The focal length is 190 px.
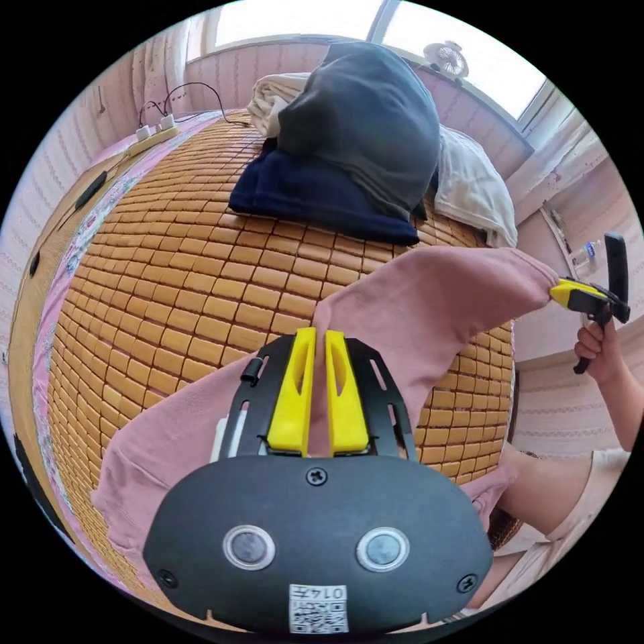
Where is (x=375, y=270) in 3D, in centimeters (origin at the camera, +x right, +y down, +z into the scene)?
(6.1, -7.2, 22.1)

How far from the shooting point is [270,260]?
0.20m

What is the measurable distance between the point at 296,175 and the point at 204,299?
0.604 ft

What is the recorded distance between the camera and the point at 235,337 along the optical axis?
178mm

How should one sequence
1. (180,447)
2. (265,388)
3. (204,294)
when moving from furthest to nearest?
1. (204,294)
2. (180,447)
3. (265,388)

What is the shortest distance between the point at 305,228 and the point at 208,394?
21.9cm

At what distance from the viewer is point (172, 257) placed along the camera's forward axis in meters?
0.18

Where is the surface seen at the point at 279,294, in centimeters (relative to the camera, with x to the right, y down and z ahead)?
(-5.0, -3.7, 19.7)

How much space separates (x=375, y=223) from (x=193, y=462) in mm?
341

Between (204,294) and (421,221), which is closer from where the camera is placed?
(204,294)

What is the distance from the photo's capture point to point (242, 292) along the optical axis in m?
0.19

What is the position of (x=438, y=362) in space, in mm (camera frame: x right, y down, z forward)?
(135, 41, 200)

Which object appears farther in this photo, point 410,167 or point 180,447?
point 410,167

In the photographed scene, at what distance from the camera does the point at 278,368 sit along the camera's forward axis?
0.09m

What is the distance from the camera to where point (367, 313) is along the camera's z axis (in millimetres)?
198

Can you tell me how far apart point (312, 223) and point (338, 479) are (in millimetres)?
255

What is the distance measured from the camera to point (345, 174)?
0.20 metres

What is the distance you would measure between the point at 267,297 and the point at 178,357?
0.12m

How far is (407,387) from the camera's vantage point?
18.6 cm

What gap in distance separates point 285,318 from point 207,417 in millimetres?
126

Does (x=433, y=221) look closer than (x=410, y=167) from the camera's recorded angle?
No

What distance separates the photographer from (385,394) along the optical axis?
0.08m

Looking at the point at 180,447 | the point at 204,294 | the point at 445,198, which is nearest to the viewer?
the point at 180,447
